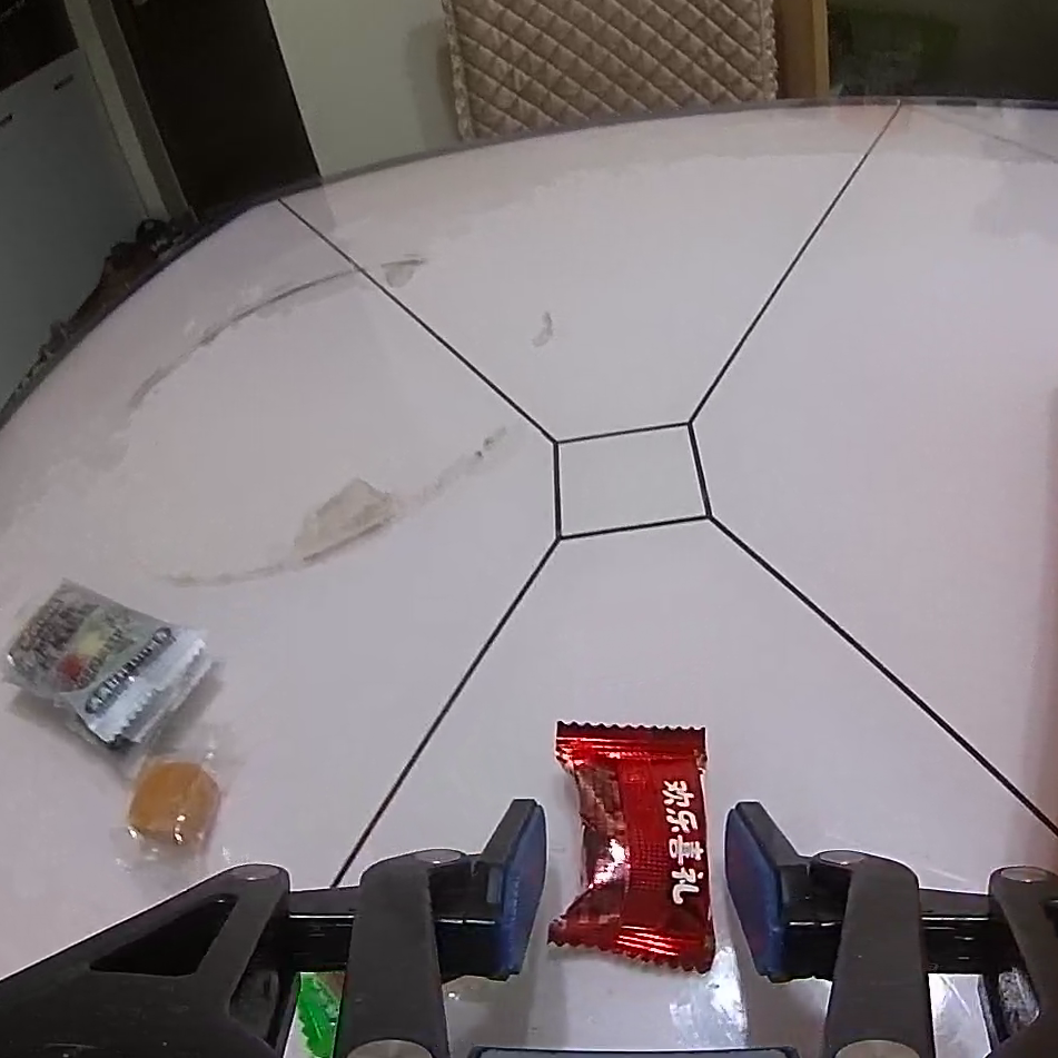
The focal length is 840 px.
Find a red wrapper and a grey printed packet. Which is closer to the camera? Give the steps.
Red wrapper: at (643, 903), depth ≈ 16.0 cm
Grey printed packet: at (92, 658), depth ≈ 20.8 cm
Compare the depths: 16.0 < 20.8
Answer: red wrapper
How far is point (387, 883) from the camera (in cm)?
8.8
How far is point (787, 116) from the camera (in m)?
0.47
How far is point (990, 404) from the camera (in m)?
0.26
